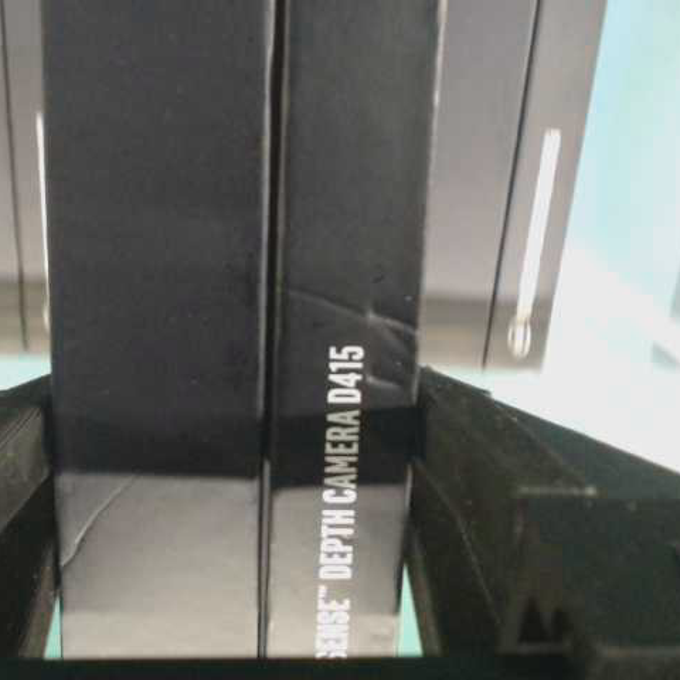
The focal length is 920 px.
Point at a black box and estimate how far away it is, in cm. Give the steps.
Pixel: (157, 85)
Edges: (51, 328), (264, 328)
Span in the image = 264 - 51 = 213 px
Actual span ~ 2.8 cm
Distance = focal length * actual span / span in the image = 920 * 2.8 / 213 = 12.1 cm
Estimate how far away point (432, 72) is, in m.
0.115
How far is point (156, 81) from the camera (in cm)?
11.4
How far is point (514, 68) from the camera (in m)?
0.287
